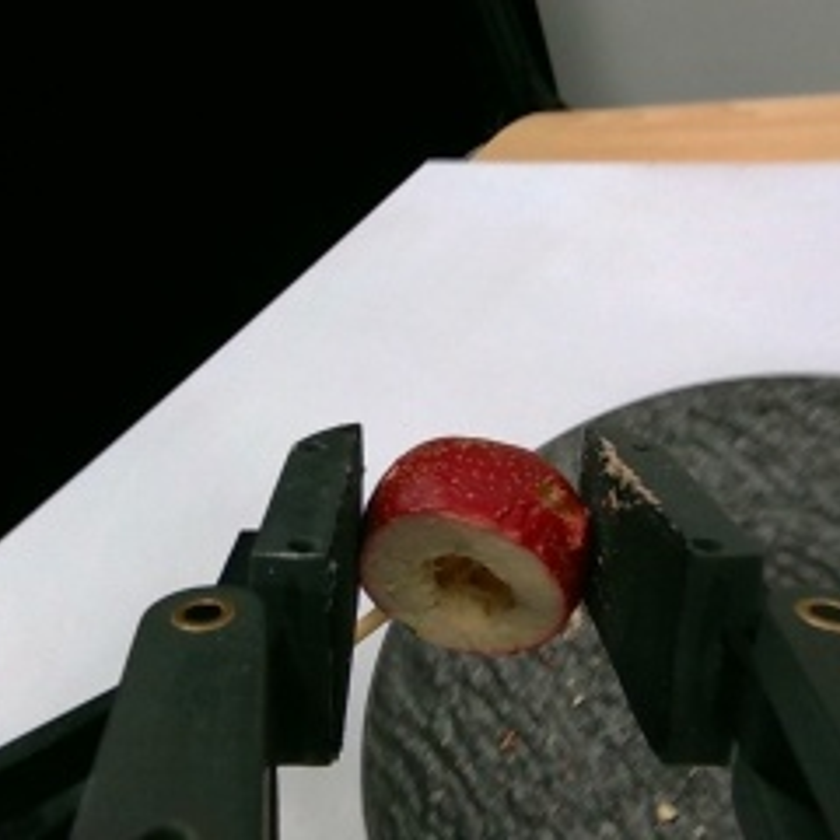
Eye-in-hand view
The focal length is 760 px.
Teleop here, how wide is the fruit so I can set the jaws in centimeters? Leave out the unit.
2.7

